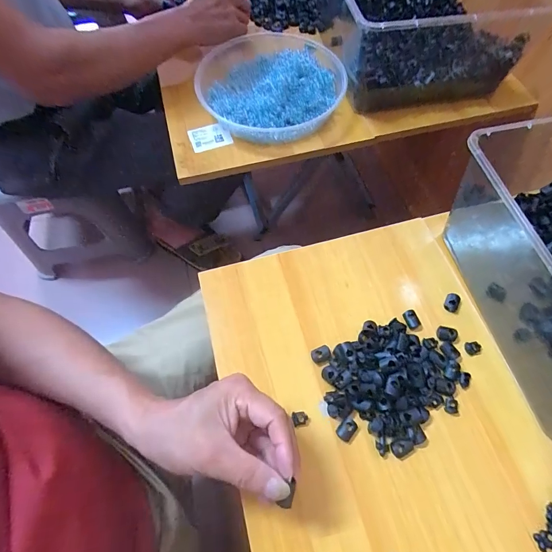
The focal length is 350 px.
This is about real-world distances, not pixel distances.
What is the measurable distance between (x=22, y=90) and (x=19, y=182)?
231mm

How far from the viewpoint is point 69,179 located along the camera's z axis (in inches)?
27.38

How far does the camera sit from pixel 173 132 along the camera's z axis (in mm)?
527

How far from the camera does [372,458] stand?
1.096 feet

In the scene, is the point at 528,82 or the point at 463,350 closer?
the point at 463,350

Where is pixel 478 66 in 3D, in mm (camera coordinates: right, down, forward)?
(324, -335, 533)

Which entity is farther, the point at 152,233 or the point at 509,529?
the point at 152,233

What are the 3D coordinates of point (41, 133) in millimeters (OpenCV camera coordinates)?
(-391, -239, 600)

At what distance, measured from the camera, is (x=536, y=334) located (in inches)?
14.06

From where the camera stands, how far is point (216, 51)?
0.591 meters

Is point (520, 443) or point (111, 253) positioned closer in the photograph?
point (520, 443)

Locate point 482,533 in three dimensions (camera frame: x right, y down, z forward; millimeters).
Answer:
(182, 225, 305)

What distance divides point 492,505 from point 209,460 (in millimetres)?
262

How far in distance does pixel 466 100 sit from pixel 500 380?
459 millimetres

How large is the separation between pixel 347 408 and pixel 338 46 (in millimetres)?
648

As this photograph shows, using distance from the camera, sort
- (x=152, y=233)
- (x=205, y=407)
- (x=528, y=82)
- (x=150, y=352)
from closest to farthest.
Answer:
(x=205, y=407), (x=150, y=352), (x=528, y=82), (x=152, y=233)

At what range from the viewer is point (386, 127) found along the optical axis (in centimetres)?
55.0

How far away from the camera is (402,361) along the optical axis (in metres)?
0.355

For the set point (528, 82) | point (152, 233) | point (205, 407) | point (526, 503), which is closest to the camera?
point (205, 407)

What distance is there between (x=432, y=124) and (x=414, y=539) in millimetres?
543

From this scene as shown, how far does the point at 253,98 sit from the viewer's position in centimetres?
53.1

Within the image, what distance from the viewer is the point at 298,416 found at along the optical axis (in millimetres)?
348

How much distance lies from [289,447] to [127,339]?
0.887ft
